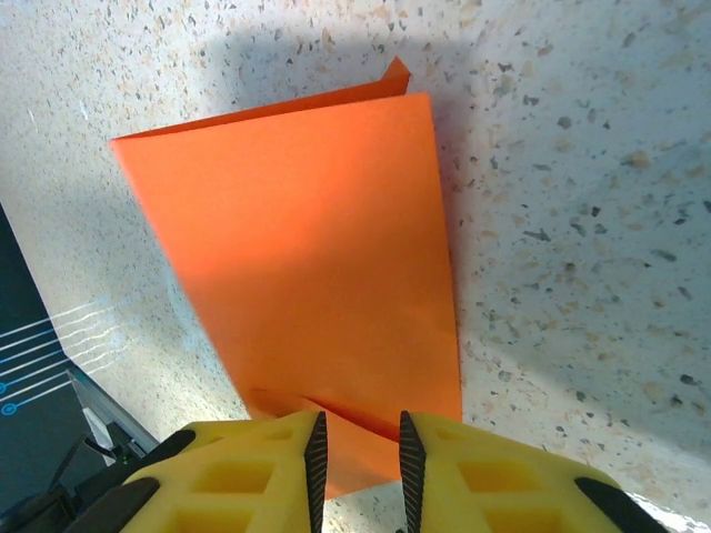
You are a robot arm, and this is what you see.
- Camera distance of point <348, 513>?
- 19 centimetres
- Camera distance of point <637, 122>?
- 7 centimetres
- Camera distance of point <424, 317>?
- 11 centimetres
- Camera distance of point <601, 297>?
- 9 centimetres
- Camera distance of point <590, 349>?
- 9 centimetres
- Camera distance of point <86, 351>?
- 52 centimetres
